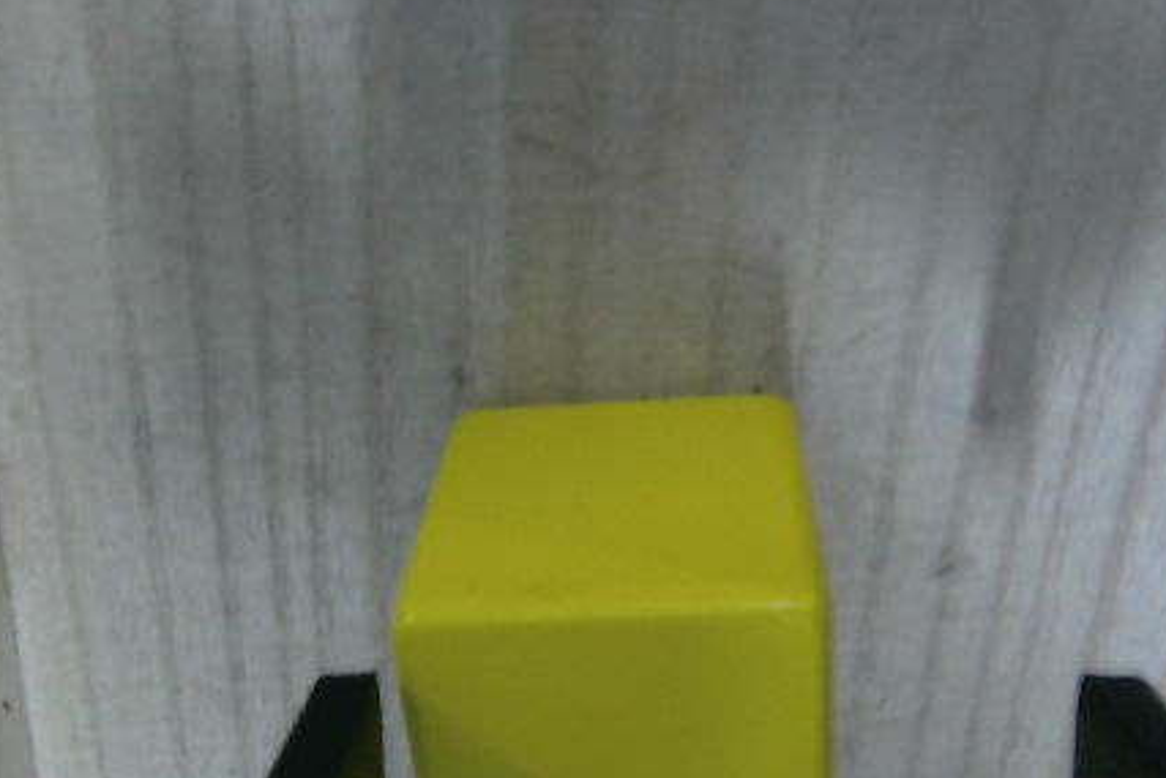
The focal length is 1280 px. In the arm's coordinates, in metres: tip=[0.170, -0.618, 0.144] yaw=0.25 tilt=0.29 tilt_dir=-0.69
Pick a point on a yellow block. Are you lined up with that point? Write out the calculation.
Yellow block: pixel (613, 631)
Where the gripper would land: (707, 612)
Offset right in the image ~ -0.014 m
Offset up in the image ~ 0.016 m
Image right, in the arm's axes = (cos(yaw), sin(yaw)) = (cos(0.25), sin(0.25)) = (0.969, 0.247)
Image up, in the arm's axes = (-sin(yaw), cos(yaw)) = (-0.247, 0.969)
Move = offset right * image right + offset up * image up = -0.014 * (0.969, 0.247) + 0.016 * (-0.247, 0.969) = (-0.018, 0.012) m
Target = tip + move = (0.170, -0.618) + (-0.018, 0.012) = (0.152, -0.606) m
Length of the move = sqrt((-0.018)**2 + 0.012**2) = 0.022 m
Lined up (within 0.02 m)? 0.022 >= 0.02, so no
